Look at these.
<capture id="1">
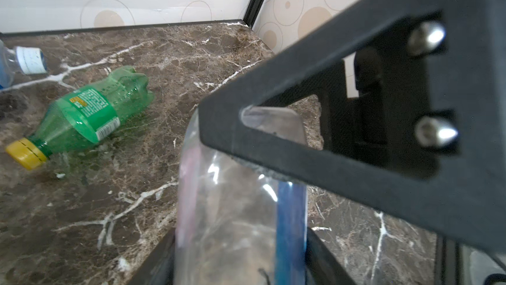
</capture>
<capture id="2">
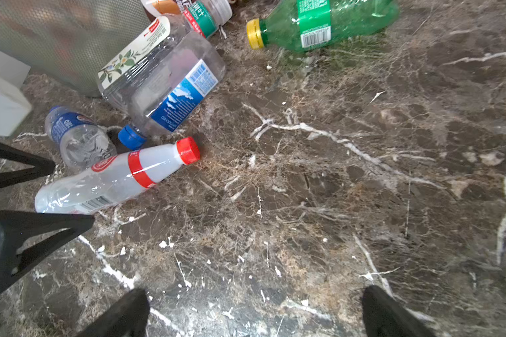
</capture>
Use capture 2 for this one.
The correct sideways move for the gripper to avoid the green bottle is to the left.
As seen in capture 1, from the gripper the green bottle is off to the left.
